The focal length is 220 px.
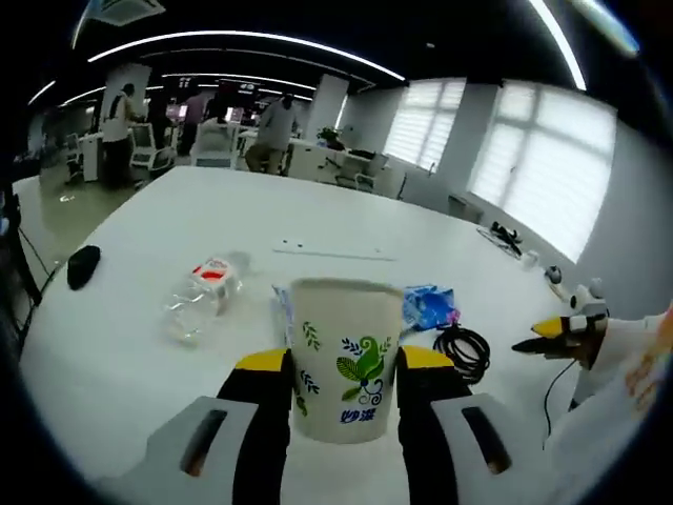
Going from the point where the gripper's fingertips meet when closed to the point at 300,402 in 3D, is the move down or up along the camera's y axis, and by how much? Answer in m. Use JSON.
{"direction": "down", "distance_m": 0.023}

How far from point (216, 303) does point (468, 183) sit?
307.7cm

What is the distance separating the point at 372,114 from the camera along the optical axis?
492.5 centimetres

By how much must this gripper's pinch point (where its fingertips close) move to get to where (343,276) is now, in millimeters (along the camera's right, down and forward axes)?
(1, -2, 297)

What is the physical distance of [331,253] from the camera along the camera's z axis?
18.98 inches

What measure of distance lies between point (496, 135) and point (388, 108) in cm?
307.0

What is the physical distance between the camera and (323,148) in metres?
3.029

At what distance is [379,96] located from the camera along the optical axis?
468.9 cm

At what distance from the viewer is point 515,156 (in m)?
1.861

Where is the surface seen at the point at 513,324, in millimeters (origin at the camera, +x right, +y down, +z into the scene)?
(446, 194, 435)

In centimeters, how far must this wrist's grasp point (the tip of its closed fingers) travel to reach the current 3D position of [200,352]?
19.2

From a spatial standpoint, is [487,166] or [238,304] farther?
[487,166]

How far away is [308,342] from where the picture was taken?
0.298 feet

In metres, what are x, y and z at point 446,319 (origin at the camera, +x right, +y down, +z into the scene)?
(0.198, 0.133, 0.385)

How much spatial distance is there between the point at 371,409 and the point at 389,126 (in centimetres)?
518.6

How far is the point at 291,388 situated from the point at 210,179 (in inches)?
32.20

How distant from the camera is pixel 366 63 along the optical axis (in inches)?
120.86

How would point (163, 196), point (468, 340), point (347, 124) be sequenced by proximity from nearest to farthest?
point (468, 340) → point (163, 196) → point (347, 124)

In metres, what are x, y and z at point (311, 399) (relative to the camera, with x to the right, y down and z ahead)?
(-0.015, 0.068, 0.085)

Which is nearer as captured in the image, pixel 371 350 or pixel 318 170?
pixel 371 350

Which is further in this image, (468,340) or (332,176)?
(332,176)

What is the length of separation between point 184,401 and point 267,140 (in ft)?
9.180

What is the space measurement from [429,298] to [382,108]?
5.536 m

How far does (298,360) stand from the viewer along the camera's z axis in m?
0.094

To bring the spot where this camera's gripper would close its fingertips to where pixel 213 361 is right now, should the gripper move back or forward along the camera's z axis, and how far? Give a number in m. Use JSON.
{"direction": "forward", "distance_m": 0.074}

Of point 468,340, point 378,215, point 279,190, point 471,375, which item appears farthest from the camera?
point 378,215

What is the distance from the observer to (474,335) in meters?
0.337
